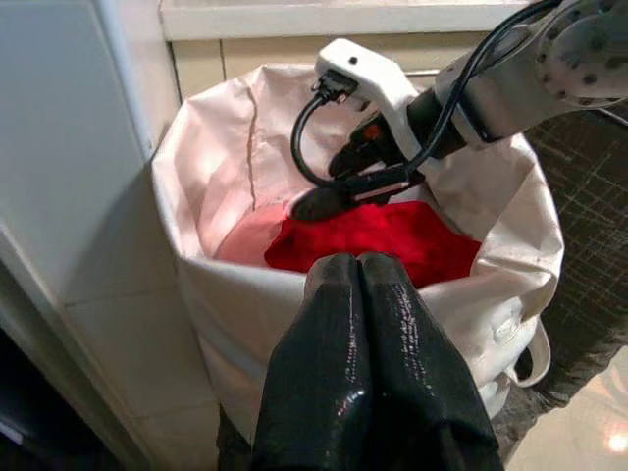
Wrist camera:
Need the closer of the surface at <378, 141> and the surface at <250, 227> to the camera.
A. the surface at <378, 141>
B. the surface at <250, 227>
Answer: A
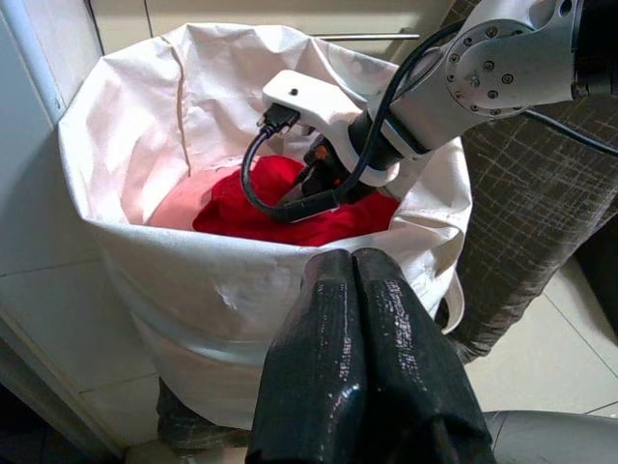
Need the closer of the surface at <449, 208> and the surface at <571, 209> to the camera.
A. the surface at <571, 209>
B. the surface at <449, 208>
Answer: B
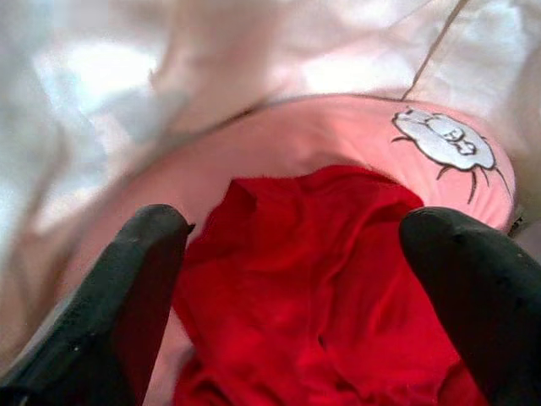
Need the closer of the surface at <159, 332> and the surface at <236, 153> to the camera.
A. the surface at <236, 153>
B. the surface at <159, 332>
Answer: B
